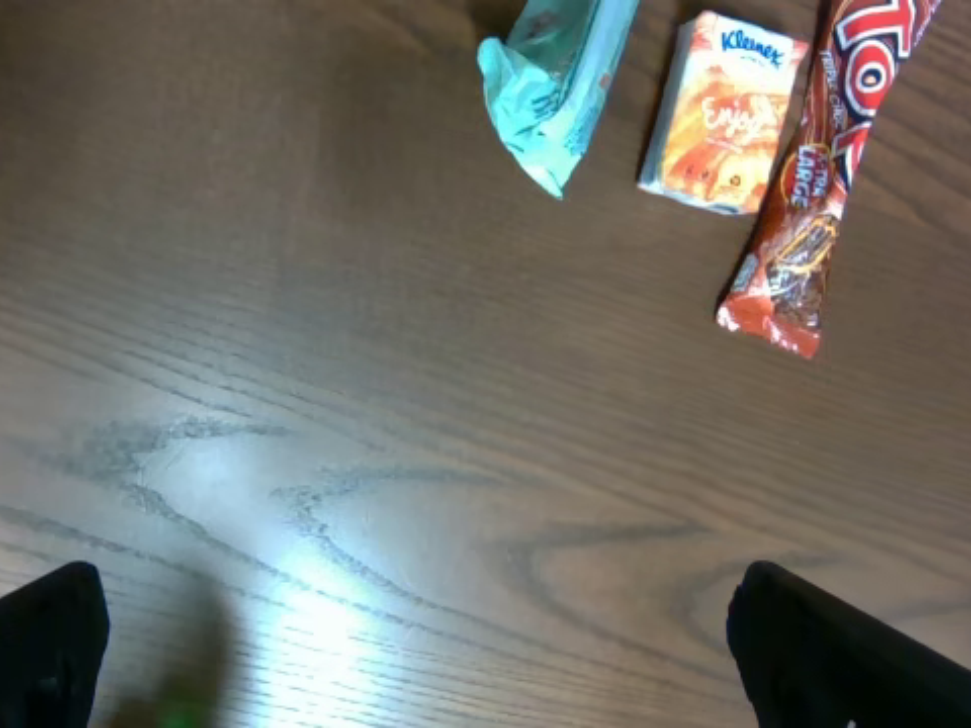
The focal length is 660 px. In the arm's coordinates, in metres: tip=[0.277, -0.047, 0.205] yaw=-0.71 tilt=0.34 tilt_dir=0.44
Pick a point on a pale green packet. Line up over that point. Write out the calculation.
Pale green packet: at (547, 69)
Going straight down, the gripper lands at: (347, 370)
Error right in the picture ≈ 0.079 m
Error up in the picture ≈ 0.129 m
Picture right, in the arm's axes = (cos(yaw), sin(yaw)) = (cos(-0.71), sin(-0.71)) = (0.758, -0.652)
Picture up, in the arm's axes = (-sin(yaw), cos(yaw)) = (0.652, 0.758)
Move = error right × picture right + error up × picture up = 0.079 × (0.758, -0.652) + 0.129 × (0.652, 0.758) = (0.144, 0.046) m
Target = tip + move = (0.277, -0.047) + (0.144, 0.046) = (0.421, -0.001) m
Distance to move = √(0.144² + 0.046²) = 0.151 m
Lined up before moving (within 0.02 m)? 0.151 ≥ 0.02, so no
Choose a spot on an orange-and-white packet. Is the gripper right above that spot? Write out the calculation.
Orange-and-white packet: at (715, 148)
Going straight down, the gripper lands at: (347, 370)
Error right in the picture ≈ 0.155 m
Error up in the picture ≈ 0.102 m
Picture right, in the arm's axes = (cos(yaw), sin(yaw)) = (cos(-0.71), sin(-0.71)) = (0.758, -0.652)
Picture up, in the arm's axes = (-sin(yaw), cos(yaw)) = (0.652, 0.758)
Move = error right × picture right + error up × picture up = 0.155 × (0.758, -0.652) + 0.102 × (0.652, 0.758) = (0.184, -0.024) m
Target = tip + move = (0.277, -0.047) + (0.184, -0.024) = (0.461, -0.071) m
Distance to move = √(0.184² + (-0.024)²) = 0.186 m
Lined up (within 0.02 m)? 0.186 ≥ 0.02, so no
